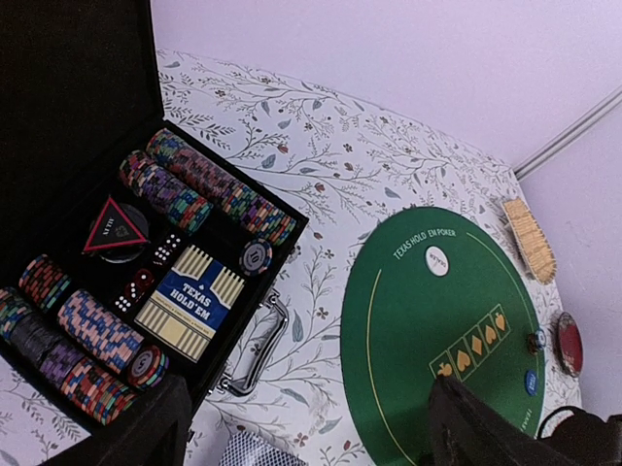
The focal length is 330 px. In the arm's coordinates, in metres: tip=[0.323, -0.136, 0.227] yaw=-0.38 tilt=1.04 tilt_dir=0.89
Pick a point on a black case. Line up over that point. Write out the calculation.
Black case: pixel (81, 101)
Going straight down, the gripper lands at: (207, 395)
Offset right in the picture ~ -0.164 m
Offset up in the picture ~ 0.213 m
Picture right, in the arm's axes = (cos(yaw), sin(yaw)) = (cos(-0.38), sin(-0.38)) = (0.929, -0.371)
Picture up, in the arm's axes = (-sin(yaw), cos(yaw)) = (0.371, 0.929)
Move = offset right * picture right + offset up * picture up = -0.164 * (0.929, -0.371) + 0.213 * (0.371, 0.929) = (-0.073, 0.259) m
New position = tip + move = (0.323, -0.136) + (-0.073, 0.259) = (0.250, 0.123) m
Length of the move = sqrt((-0.073)**2 + 0.259**2) = 0.269 m
Lined up already (within 0.02 m)? 0.269 >= 0.02, so no
